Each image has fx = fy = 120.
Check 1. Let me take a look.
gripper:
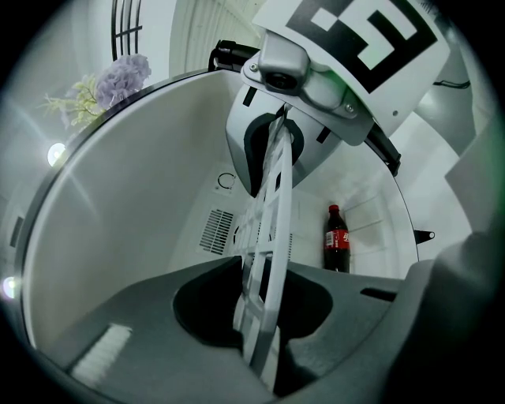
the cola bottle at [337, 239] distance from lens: 0.24 m.
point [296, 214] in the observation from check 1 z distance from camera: 0.29 m.
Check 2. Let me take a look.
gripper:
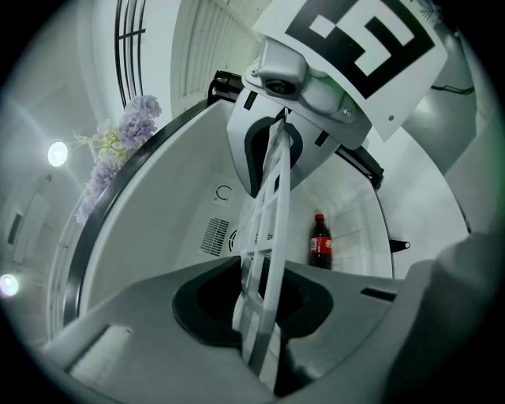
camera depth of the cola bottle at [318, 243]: 0.29 m.
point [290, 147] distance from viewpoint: 0.10 m.
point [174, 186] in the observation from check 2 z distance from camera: 0.14 m.
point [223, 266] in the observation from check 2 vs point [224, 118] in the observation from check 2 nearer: Point [223, 266] in the observation from check 2.
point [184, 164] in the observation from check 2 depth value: 0.15 m.
